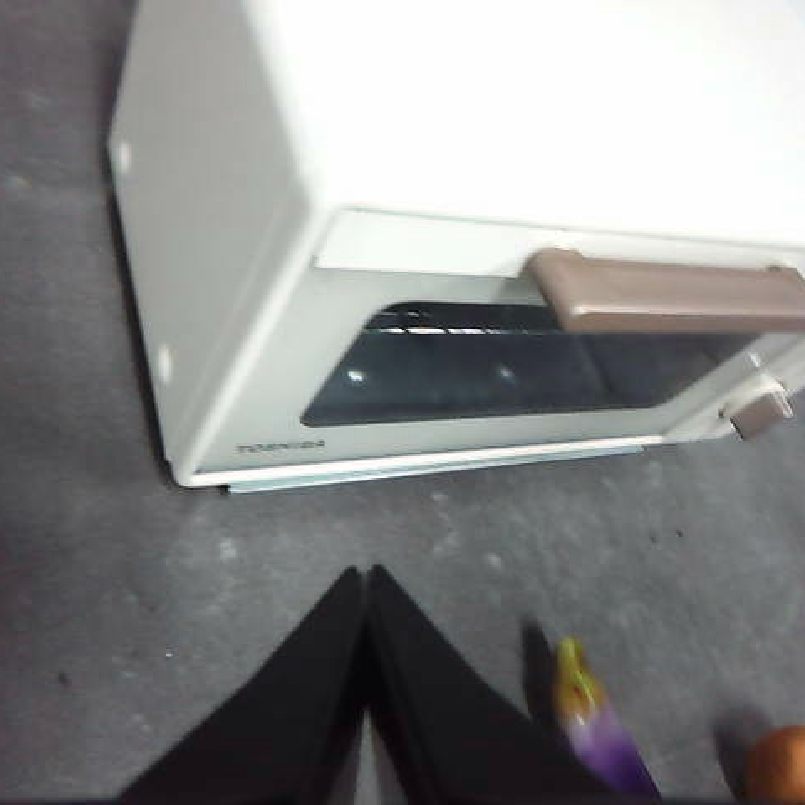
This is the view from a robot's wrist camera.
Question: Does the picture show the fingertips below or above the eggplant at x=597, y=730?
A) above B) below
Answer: A

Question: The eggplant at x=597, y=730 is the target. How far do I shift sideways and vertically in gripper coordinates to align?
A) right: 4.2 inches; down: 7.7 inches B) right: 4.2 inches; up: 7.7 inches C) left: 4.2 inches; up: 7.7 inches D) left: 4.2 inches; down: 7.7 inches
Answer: A

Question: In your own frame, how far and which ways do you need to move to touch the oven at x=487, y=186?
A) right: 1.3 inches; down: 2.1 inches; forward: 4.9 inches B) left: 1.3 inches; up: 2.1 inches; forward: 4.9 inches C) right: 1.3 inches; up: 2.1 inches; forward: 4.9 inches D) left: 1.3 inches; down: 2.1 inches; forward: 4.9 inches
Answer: C

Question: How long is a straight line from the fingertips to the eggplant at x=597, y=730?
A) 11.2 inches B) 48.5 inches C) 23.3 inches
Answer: A

